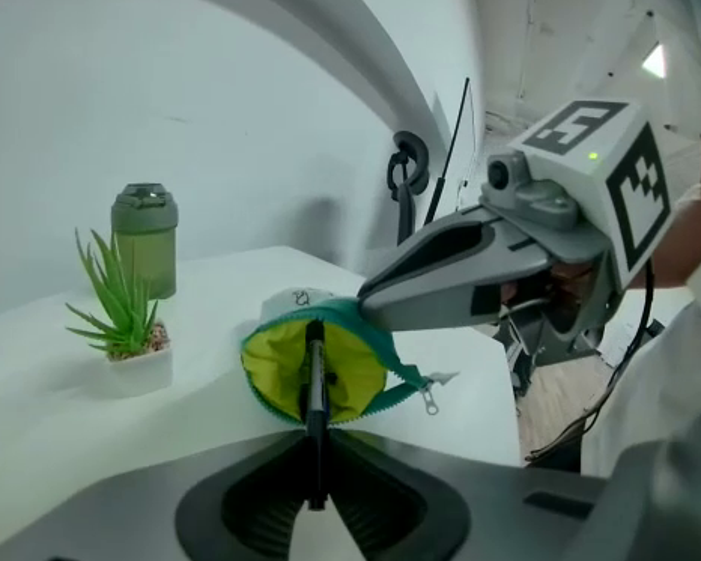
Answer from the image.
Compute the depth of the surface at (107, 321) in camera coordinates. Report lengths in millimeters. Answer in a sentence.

In this image, the depth of the surface at (107, 321) is roughly 178 mm.

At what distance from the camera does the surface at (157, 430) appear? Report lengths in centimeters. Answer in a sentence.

From the lens, the surface at (157, 430) is about 10.4 cm away.

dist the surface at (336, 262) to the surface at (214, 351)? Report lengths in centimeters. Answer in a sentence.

Going straight from the surface at (336, 262) to the surface at (214, 351) covers 93.5 cm.

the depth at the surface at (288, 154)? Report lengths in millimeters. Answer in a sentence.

Along the camera's viewing axis, the surface at (288, 154) is 626 mm out.

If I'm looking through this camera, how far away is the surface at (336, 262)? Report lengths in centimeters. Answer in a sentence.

The surface at (336, 262) appears at a camera distance of 111.8 cm.

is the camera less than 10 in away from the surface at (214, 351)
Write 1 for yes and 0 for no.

1

